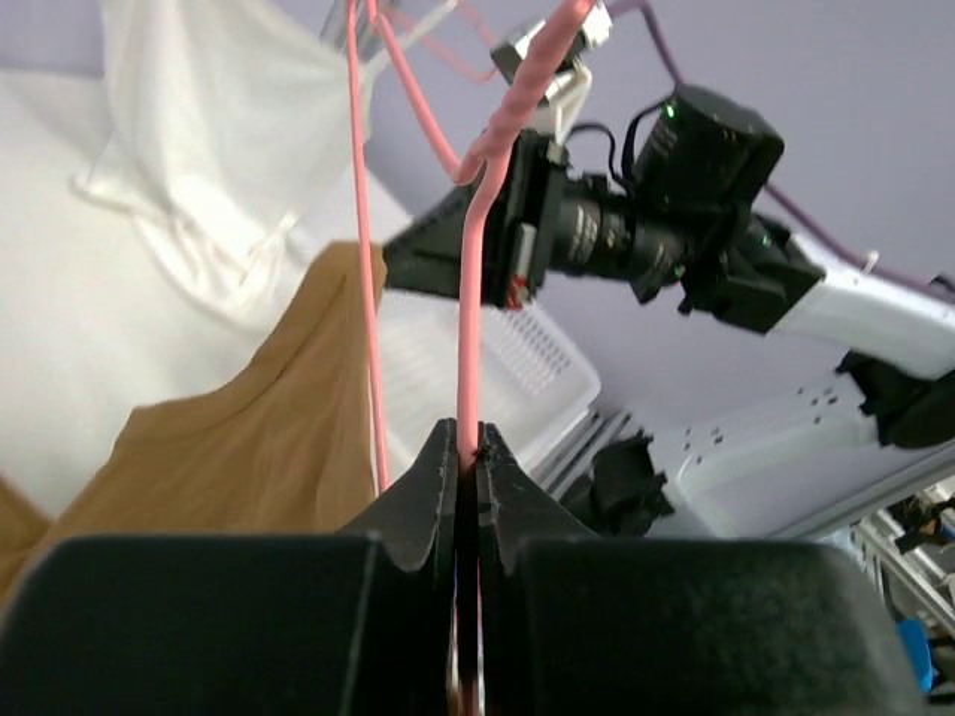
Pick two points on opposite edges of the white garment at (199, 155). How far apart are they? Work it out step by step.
True size: about 24.1 cm
Edge pixels: (110, 143), (340, 174)
Apparent size = sqrt((340 - 110)^2 + (174 - 143)^2) = 232 px
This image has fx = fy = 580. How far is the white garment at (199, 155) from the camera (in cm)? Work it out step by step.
Depth = focal length * true size / apparent size = 580 * 24.1 / 232 = 60.2 cm
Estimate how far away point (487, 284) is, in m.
0.33
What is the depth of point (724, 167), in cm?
32.0
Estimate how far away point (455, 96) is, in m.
0.92
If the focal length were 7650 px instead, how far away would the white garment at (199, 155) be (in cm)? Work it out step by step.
Depth = focal length * true size / apparent size = 7650 * 24.1 / 232 = 794.7 cm
